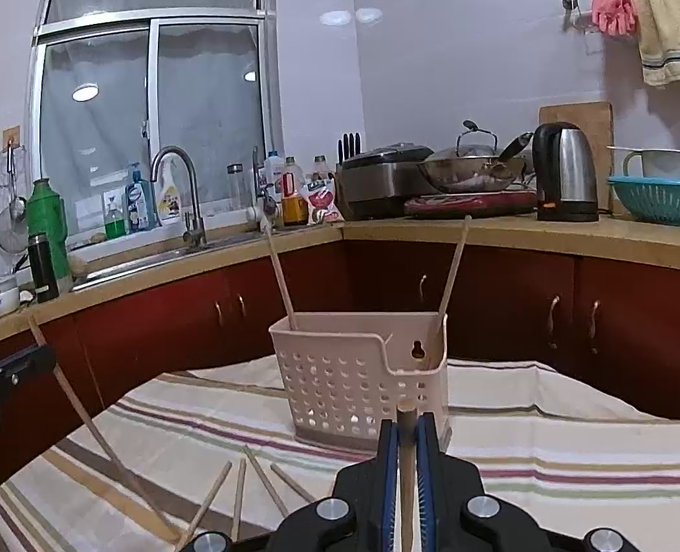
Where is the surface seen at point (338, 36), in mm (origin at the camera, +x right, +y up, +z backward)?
(-59, 1215, -1748)

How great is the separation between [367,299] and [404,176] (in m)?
0.411

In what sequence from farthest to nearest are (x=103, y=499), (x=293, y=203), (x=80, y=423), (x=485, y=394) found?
(x=293, y=203), (x=80, y=423), (x=485, y=394), (x=103, y=499)

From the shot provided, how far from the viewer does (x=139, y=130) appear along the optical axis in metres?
1.467

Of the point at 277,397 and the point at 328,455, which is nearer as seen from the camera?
the point at 328,455

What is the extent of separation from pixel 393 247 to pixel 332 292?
265 millimetres

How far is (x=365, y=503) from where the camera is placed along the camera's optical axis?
72 mm

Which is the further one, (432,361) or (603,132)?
(603,132)

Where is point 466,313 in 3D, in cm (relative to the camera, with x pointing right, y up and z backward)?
(27.7, -8.1, -84.2)

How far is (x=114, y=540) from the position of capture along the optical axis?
0.297 metres

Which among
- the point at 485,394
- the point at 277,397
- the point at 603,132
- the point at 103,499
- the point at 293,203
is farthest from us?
the point at 293,203

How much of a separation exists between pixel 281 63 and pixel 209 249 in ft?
3.389

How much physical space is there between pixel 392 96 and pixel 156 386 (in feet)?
5.081

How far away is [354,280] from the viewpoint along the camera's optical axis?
1192 millimetres

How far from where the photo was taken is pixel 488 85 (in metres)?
1.267

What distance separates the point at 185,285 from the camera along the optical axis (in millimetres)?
937

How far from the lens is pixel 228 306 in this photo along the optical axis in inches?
39.52

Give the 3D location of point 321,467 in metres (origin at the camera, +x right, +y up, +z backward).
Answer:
(-0.025, -0.204, -0.394)

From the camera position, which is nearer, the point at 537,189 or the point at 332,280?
the point at 537,189

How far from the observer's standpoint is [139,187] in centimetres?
133.7

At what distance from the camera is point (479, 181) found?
1008mm

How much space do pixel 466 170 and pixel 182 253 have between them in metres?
0.867

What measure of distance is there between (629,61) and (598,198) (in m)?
0.464
